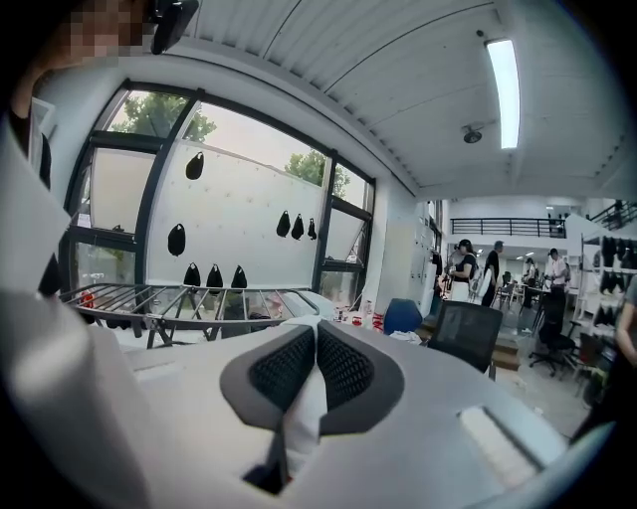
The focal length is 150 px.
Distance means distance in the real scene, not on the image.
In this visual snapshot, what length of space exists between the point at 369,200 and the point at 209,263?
231.8 cm

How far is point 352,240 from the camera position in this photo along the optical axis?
7.265ft

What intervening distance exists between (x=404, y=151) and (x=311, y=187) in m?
1.562

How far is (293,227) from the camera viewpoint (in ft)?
5.195

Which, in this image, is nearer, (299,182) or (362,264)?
(299,182)

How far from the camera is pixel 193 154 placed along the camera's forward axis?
0.950m

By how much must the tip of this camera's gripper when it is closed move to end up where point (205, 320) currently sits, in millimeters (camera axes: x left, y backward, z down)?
(397, -323, 207)

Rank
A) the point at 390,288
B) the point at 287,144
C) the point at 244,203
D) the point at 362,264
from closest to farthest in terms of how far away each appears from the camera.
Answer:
1. the point at 244,203
2. the point at 287,144
3. the point at 390,288
4. the point at 362,264

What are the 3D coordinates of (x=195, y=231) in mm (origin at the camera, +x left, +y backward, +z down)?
(1028, -1043, -138)

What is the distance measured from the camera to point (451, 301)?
2.998ft

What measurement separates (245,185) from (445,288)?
5132 mm

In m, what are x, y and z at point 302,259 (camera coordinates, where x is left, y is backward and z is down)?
(0.194, -1.673, 0.137)

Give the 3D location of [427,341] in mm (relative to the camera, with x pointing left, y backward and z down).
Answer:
(-812, -880, 707)

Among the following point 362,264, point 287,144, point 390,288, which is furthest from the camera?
point 362,264

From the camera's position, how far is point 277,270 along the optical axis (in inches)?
59.35

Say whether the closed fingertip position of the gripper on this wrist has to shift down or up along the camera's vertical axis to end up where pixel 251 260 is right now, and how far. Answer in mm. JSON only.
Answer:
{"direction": "down", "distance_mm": 72}

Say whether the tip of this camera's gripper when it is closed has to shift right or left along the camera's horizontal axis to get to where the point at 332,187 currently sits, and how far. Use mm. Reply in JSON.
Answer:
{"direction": "right", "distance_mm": 173}

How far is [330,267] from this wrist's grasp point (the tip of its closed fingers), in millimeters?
1778

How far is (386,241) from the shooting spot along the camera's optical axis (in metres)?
2.051

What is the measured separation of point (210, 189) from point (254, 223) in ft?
1.628

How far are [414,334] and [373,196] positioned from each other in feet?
6.576

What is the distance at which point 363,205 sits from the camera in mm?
2364

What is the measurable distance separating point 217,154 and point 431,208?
603.6 centimetres

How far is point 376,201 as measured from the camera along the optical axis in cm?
226.4

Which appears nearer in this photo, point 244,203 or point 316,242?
point 244,203

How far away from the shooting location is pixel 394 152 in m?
1.931
